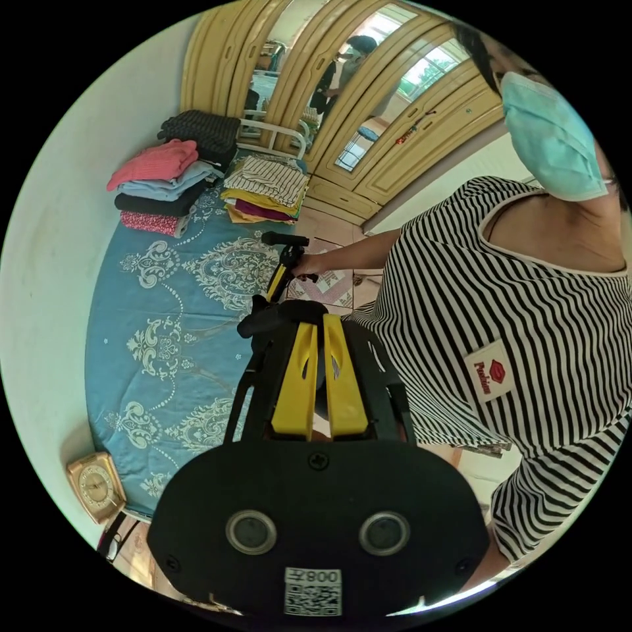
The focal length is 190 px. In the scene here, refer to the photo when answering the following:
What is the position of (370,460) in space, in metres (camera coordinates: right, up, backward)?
(0.016, -0.043, -0.046)

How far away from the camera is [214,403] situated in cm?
73.5

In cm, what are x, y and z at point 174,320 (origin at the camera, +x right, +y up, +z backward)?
(-65.1, 0.8, -67.8)

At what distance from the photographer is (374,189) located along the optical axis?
145.6 cm

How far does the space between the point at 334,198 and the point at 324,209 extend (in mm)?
187

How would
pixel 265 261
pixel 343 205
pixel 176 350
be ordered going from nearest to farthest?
pixel 176 350, pixel 265 261, pixel 343 205

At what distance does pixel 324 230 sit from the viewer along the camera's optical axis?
1.794m

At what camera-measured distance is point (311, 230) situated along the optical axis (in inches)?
67.50

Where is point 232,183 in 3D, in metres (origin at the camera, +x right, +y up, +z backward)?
(-0.415, 0.661, -0.677)

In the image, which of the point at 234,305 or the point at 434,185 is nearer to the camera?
the point at 234,305

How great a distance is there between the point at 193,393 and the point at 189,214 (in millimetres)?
866

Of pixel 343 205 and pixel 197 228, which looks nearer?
pixel 197 228

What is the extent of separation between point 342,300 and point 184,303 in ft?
4.519

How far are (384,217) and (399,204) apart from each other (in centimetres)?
24.9

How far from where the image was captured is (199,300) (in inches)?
29.05

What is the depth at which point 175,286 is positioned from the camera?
2.262 feet

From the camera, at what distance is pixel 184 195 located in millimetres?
589

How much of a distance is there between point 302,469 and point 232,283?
0.894 metres

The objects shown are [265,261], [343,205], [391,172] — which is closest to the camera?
[265,261]

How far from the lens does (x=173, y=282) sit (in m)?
0.686

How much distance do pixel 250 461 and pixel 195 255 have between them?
960mm

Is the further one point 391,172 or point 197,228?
point 391,172

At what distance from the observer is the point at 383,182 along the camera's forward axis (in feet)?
4.424
